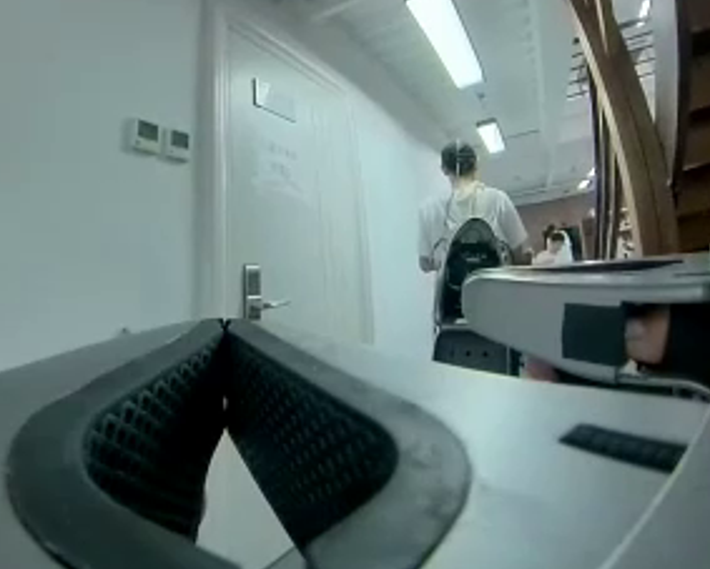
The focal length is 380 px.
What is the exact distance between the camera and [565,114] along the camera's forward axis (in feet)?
13.327

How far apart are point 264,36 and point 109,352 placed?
1631 millimetres

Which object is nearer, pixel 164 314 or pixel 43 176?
pixel 43 176

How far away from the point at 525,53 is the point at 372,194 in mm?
2036

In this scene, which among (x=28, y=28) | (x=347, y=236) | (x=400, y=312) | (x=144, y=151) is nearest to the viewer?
(x=28, y=28)

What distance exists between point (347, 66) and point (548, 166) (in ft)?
11.432

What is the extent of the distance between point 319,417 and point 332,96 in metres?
2.049

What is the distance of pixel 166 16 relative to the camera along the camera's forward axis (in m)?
0.842

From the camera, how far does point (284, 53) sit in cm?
146.1

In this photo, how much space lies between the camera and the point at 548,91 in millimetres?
3349

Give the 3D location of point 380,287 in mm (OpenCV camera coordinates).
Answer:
(145, 15, 2349)

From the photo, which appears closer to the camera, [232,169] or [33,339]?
[33,339]

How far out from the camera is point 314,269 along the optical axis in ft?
5.430

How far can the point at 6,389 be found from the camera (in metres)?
0.057

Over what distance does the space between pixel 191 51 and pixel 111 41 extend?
1.040 ft

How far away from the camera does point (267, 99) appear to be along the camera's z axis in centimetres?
133.7

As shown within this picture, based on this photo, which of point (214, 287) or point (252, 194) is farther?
point (252, 194)

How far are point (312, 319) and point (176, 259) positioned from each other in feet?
2.525

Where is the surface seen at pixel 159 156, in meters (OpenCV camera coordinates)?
(-0.512, -0.321, 0.874)

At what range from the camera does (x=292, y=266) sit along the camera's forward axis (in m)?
1.496

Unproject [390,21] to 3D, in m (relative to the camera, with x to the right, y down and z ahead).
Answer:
(0.353, -1.728, 2.233)

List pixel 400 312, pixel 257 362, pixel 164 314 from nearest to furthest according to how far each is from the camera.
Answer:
pixel 257 362 < pixel 164 314 < pixel 400 312

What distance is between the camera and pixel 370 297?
216.8cm
